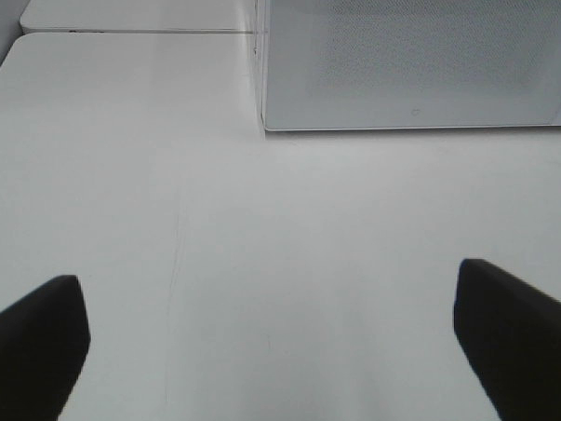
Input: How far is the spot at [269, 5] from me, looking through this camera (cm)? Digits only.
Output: 40.5
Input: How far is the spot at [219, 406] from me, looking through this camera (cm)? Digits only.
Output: 34.8
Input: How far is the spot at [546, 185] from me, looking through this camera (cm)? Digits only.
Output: 50.7
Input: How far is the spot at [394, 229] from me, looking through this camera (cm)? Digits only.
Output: 45.9
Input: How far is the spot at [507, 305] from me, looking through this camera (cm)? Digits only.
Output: 10.0
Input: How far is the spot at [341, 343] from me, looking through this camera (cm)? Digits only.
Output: 38.4
